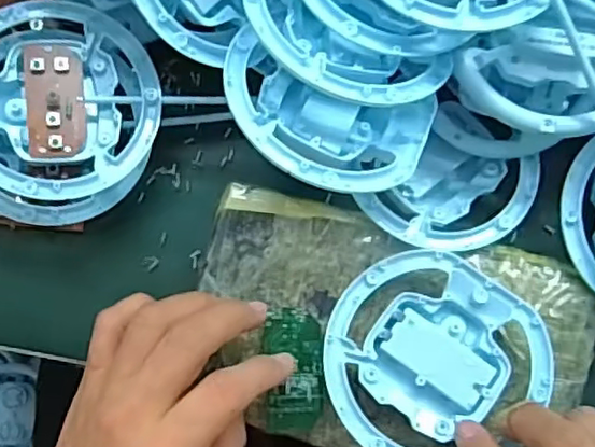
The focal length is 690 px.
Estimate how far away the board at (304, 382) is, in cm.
34.6
